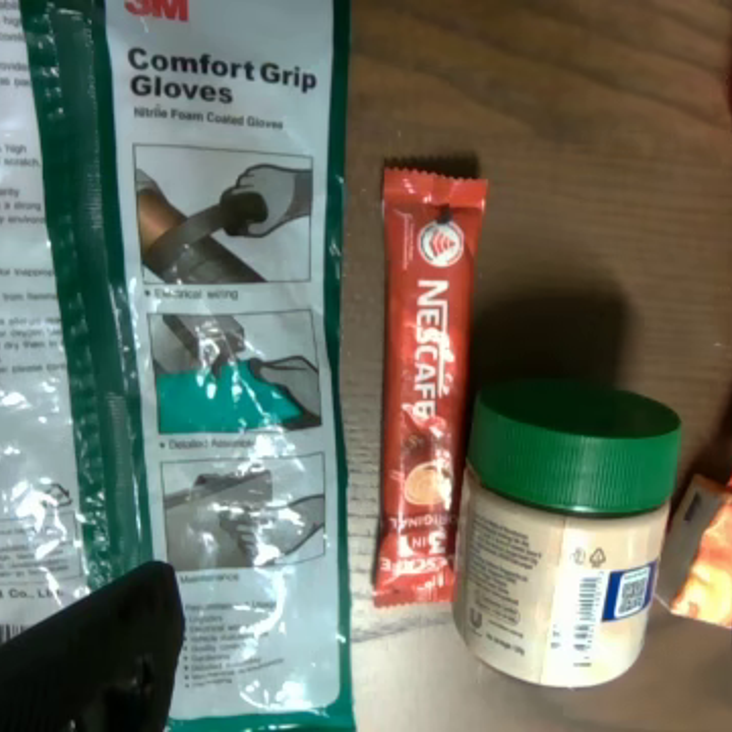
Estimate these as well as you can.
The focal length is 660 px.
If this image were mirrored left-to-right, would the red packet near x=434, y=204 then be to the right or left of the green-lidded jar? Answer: Right
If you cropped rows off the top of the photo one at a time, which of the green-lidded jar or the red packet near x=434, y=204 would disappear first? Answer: The red packet
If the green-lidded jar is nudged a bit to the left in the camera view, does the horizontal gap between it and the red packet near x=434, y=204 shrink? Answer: Yes
